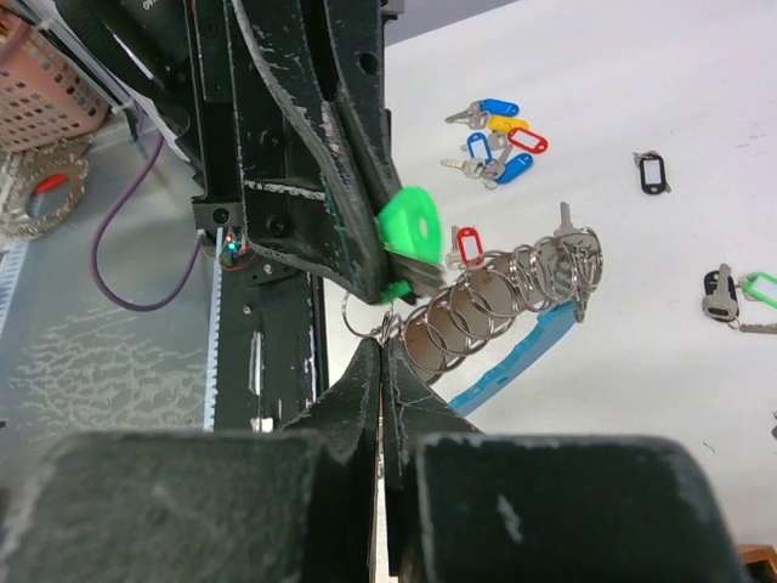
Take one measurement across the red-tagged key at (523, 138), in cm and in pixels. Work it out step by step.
Real size ≈ 4.5 cm
Opposite edges: (510, 132), (545, 149)
Size in pixels = √((545 - 510)² + (149 - 132)²) = 39 px
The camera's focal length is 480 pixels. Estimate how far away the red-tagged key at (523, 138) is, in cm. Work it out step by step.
Depth = focal length × real size / size in pixels = 480 × 4.5 / 39 = 55.4 cm
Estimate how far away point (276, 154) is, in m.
0.166
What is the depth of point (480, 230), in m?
0.500
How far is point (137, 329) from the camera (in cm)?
57.4
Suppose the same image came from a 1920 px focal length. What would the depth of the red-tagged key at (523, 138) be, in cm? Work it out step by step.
Depth = focal length × real size / size in pixels = 1920 × 4.5 / 39 = 221.5 cm
